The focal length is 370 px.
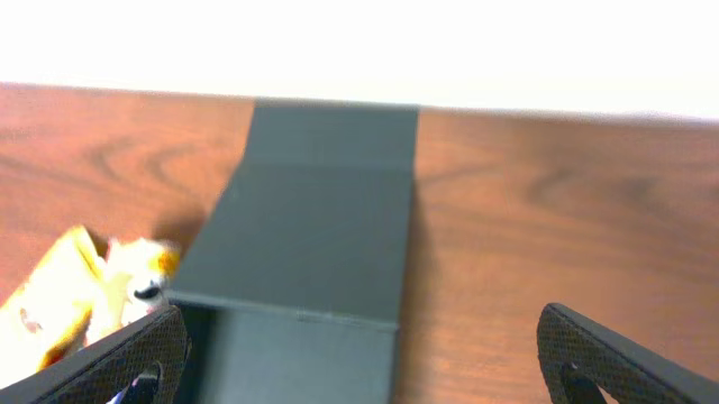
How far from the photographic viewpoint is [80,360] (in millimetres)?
69

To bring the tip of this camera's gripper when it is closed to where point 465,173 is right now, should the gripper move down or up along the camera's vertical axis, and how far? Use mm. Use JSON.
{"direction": "up", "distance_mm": 63}

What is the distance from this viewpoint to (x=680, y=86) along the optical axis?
35.3 centimetres

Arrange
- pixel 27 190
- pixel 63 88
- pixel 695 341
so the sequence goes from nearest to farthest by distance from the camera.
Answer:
pixel 695 341, pixel 27 190, pixel 63 88

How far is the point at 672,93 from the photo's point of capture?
36.1 centimetres

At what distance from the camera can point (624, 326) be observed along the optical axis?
32.3cm

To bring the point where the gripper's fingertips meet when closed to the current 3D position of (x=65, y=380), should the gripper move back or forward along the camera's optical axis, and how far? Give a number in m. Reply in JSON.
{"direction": "back", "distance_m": 0.032}

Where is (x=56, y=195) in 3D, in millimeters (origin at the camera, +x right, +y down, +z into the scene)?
(-381, -5, 459)

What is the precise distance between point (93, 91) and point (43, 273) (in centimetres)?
25.6

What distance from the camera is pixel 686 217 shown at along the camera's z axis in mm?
343

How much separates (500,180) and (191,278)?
0.315 metres

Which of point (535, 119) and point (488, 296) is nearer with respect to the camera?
point (488, 296)

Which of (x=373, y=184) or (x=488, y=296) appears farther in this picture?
(x=373, y=184)

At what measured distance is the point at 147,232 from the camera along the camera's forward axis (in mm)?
423

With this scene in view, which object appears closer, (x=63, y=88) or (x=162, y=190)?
(x=162, y=190)

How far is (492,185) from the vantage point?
38.0cm

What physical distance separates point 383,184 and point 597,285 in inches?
8.76

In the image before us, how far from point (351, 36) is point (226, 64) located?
0.167 meters

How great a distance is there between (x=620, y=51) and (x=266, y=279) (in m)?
0.376

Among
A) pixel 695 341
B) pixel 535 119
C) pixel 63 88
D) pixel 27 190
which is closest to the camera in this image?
pixel 695 341

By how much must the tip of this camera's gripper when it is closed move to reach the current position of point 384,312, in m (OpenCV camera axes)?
(0.022, 0.052, 0.187)

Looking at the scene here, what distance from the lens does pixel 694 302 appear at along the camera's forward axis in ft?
1.053

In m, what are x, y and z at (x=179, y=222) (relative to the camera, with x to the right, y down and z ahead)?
(-0.205, 0.027, 0.421)

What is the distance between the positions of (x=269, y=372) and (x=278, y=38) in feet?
1.117

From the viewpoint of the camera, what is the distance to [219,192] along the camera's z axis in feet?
1.394

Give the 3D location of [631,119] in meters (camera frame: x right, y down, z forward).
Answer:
(0.290, -0.085, 0.380)

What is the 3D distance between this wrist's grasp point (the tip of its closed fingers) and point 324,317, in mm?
201
